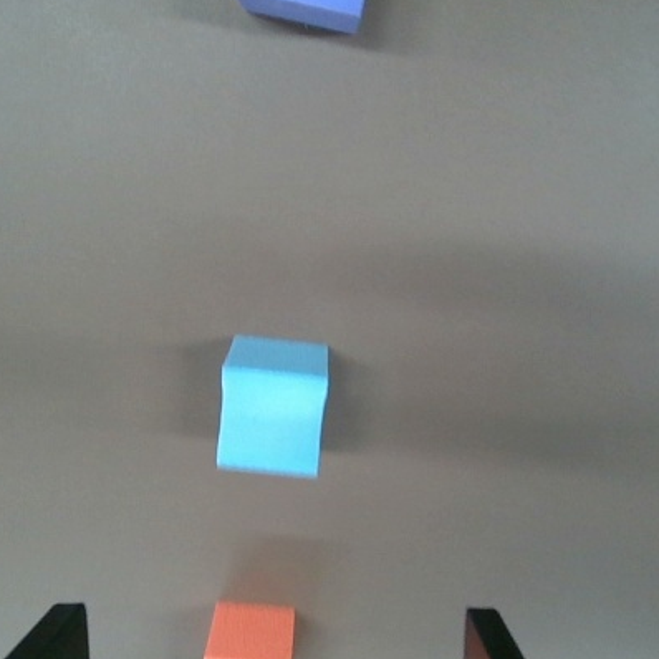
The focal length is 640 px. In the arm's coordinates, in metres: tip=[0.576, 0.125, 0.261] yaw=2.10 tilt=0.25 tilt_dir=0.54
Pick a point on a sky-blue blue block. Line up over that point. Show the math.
Sky-blue blue block: at (275, 378)
Going straight down, the gripper lands at: (302, 334)
Error right in the image ~ -0.014 m
Error up in the image ~ -0.008 m
Image right, in the arm's axes = (cos(yaw), sin(yaw)) = (cos(2.10), sin(2.10)) = (-0.505, 0.863)
Image up, in the arm's axes = (-sin(yaw), cos(yaw)) = (-0.863, -0.505)
Move = error right * image right + error up * image up = -0.014 * (-0.505, 0.863) + (-0.008) * (-0.863, -0.505) = (0.014, -0.008) m
Target = tip + move = (0.576, 0.125) + (0.014, -0.008) = (0.590, 0.117) m
Distance to move = sqrt(0.014**2 + (-0.008)**2) = 0.016 m
Lined up to begin with (within 0.02 m)? 0.016 < 0.02, so yes
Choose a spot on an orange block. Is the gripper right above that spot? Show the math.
Orange block: at (249, 643)
Going straight down, the gripper lands at: (302, 334)
Error right in the image ~ -0.042 m
Error up in the image ~ -0.217 m
Image right, in the arm's axes = (cos(yaw), sin(yaw)) = (cos(2.10), sin(2.10)) = (-0.505, 0.863)
Image up, in the arm's axes = (-sin(yaw), cos(yaw)) = (-0.863, -0.505)
Move = error right * image right + error up * image up = -0.042 * (-0.505, 0.863) + (-0.217) * (-0.863, -0.505) = (0.208, 0.073) m
Target = tip + move = (0.576, 0.125) + (0.208, 0.073) = (0.784, 0.198) m
Distance to move = sqrt(0.208**2 + 0.073**2) = 0.220 m
Lined up (within 0.02 m)? 0.220 >= 0.02, so no
